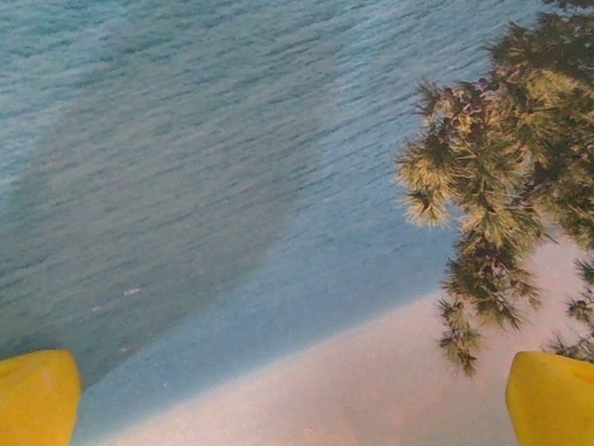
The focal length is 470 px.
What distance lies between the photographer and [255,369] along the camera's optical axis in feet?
0.388

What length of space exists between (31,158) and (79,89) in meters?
0.017

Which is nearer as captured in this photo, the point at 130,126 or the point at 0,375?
the point at 0,375

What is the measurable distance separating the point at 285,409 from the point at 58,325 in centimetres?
6.1

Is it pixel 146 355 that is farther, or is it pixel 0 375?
pixel 146 355

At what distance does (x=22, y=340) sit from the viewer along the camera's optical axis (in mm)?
91

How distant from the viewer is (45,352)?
0.087 m

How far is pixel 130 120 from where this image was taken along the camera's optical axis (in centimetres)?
10.0

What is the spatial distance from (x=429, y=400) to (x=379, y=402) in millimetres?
21

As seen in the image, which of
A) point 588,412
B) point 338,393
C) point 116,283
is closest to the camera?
point 588,412

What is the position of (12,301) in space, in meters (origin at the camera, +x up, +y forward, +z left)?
(-0.015, 0.089, 0.055)

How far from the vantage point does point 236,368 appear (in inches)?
4.54

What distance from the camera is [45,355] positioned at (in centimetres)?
8.7

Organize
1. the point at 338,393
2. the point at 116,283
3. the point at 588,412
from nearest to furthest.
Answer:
1. the point at 588,412
2. the point at 116,283
3. the point at 338,393

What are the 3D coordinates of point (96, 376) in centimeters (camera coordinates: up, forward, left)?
(-3.2, 9.9, 4.2)

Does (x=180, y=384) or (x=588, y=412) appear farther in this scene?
(x=180, y=384)

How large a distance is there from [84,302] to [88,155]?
0.030m

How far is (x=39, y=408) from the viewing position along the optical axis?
0.267ft

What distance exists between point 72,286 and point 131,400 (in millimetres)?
29

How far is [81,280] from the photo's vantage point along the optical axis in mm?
95

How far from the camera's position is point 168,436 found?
10.7 cm

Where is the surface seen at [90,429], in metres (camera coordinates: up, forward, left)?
(-0.043, 0.099, 0.043)
